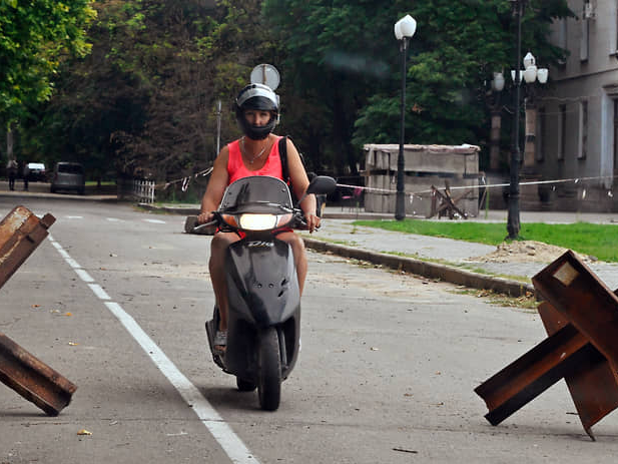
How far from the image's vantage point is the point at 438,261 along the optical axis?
19077 millimetres

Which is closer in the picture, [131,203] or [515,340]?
[515,340]

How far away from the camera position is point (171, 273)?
17.4 metres

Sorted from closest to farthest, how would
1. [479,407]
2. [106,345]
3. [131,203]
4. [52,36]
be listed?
[479,407], [106,345], [52,36], [131,203]

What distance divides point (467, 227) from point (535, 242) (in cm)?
1022

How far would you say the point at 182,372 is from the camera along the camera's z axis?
28.0ft

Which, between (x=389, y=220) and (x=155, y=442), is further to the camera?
(x=389, y=220)

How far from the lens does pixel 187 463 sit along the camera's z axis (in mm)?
5710

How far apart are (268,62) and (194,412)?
165ft

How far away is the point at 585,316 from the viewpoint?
6687 millimetres

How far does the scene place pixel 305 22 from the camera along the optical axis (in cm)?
5434

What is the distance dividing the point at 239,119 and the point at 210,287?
24.4 ft

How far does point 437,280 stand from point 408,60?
114 ft

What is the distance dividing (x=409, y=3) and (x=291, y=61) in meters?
6.32

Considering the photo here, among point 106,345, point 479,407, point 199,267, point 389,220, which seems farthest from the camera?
point 389,220

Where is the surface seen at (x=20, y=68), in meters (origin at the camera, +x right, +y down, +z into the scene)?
(-10.38, -5.87, 46.81)

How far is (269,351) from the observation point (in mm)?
6994

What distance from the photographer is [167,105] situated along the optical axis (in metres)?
51.9

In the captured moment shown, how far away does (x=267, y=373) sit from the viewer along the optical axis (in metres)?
6.99

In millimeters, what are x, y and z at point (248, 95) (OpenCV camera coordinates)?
(-351, -795, 7609)

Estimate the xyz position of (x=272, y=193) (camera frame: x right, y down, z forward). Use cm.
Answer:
(-20, -21, 733)

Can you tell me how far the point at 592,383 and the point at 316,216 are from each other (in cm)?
182

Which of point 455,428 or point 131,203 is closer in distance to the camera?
point 455,428
